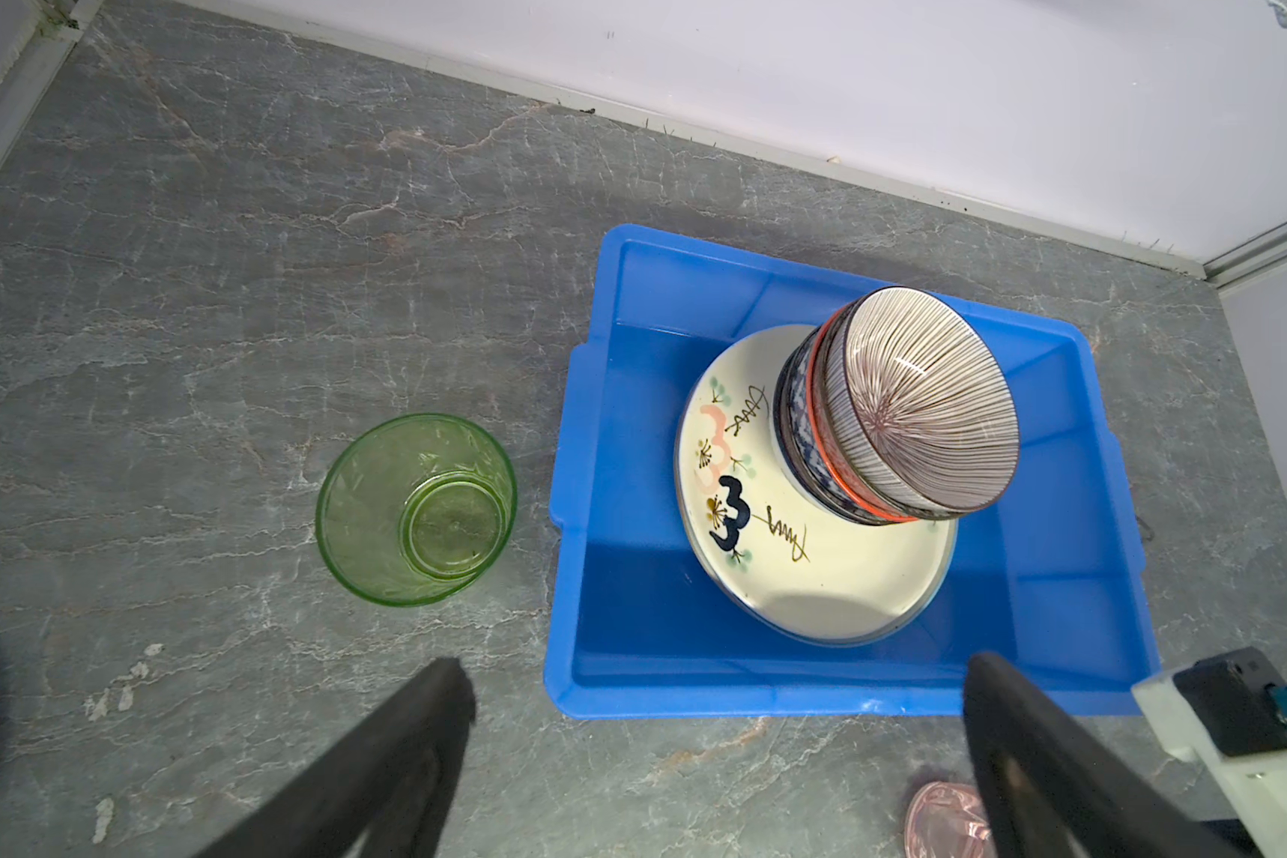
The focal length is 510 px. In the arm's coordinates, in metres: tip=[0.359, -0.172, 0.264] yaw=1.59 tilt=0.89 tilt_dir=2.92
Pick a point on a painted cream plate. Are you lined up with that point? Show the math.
Painted cream plate: pixel (828, 578)
Spot straight below the gripper: (587, 644)
Gap right in the image ≈ 0.148 m
Gap up in the image ≈ 0.036 m
Image right, in the arm's axes = (cos(yaw), sin(yaw)) = (cos(1.59), sin(1.59)) = (-0.019, 1.000)
Image up, in the arm's axes = (-sin(yaw), cos(yaw)) = (-1.000, -0.019)
Move = gap right × image right + gap up × image up = 0.148 × (-0.019, 1.000) + 0.036 × (-1.000, -0.019) = (-0.039, 0.147) m
Goal = tip + move = (0.359, -0.172) + (-0.039, 0.147) = (0.320, -0.025) m
Length of the move = √((-0.039)² + 0.147²) = 0.152 m
Lined up (within 0.02 m)? 0.152 ≥ 0.02, so no
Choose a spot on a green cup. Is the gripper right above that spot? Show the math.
Green cup: pixel (419, 488)
Spot straight below the gripper: (587, 644)
Gap right in the image ≈ -0.109 m
Gap up in the image ≈ 0.084 m
Image right, in the arm's axes = (cos(yaw), sin(yaw)) = (cos(1.59), sin(1.59)) = (-0.019, 1.000)
Image up, in the arm's axes = (-sin(yaw), cos(yaw)) = (-1.000, -0.019)
Move = gap right × image right + gap up × image up = -0.109 × (-0.019, 1.000) + 0.084 × (-1.000, -0.019) = (-0.082, -0.111) m
Goal = tip + move = (0.359, -0.172) + (-0.082, -0.111) = (0.277, -0.283) m
Length of the move = √((-0.082)² + (-0.111)²) = 0.138 m
Lined up (within 0.02 m)? 0.138 ≥ 0.02, so no
